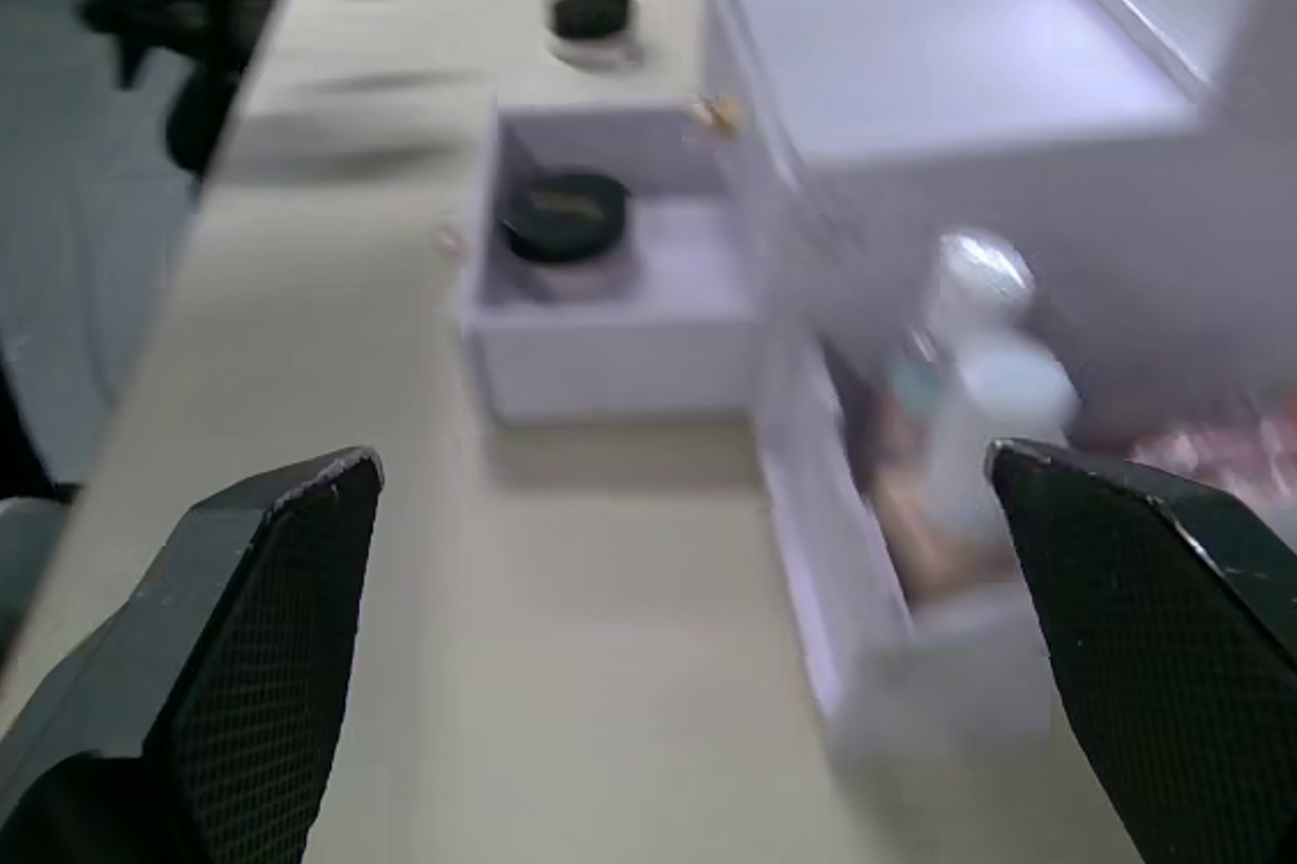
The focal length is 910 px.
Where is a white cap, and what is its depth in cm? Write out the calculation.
Position in the image: (980, 293)
Opposite edges: (931, 281), (1027, 308)
Span in the image = √((1027 − 931)² + (308 − 281)²) = 100 px
True span ≈ 2.4 cm
Distance from the camera = focal length × true span ÷ span in the image = 910 × 2.4 ÷ 100 = 21.8 cm
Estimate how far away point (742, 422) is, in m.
0.325
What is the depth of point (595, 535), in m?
0.293
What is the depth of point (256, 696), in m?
0.067
